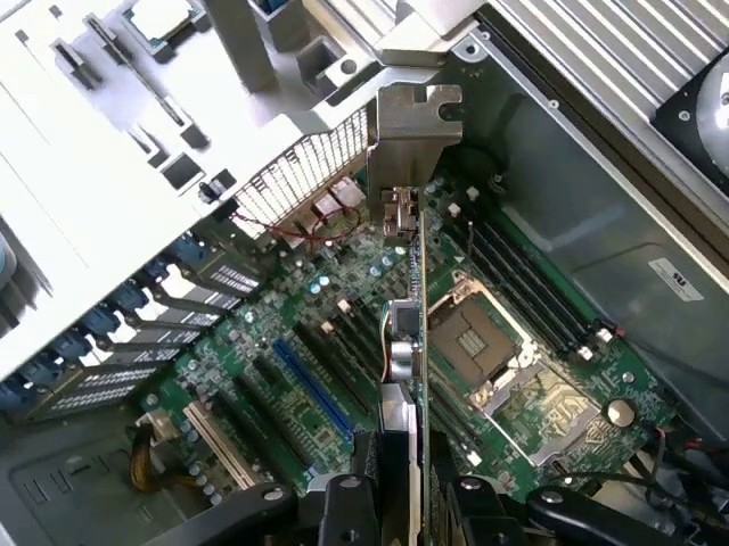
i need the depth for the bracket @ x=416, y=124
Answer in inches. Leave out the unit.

4.5

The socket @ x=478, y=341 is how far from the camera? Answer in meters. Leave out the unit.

0.352

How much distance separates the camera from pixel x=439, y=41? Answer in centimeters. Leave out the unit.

23.0

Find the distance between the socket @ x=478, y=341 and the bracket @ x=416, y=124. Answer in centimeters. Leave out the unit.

26.5

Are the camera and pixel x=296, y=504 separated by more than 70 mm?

Yep.

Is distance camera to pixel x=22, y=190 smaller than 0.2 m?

Nope.

